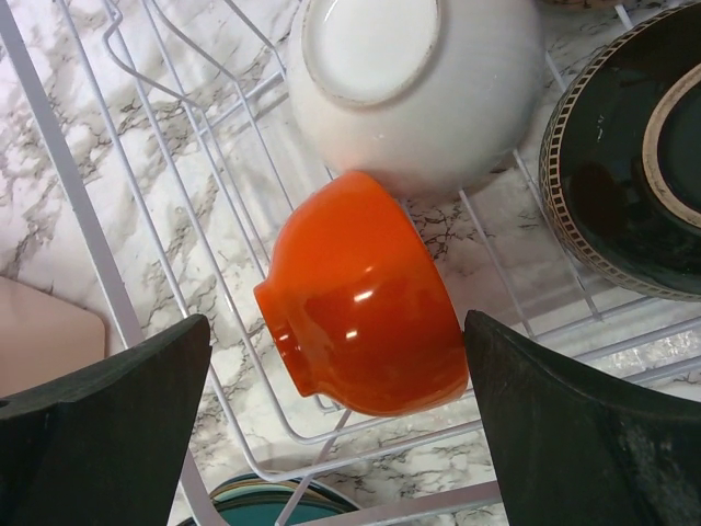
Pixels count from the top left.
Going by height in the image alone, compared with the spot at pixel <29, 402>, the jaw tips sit higher.
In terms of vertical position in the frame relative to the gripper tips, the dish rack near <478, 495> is further down.
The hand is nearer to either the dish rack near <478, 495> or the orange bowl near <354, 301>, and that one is the orange bowl.
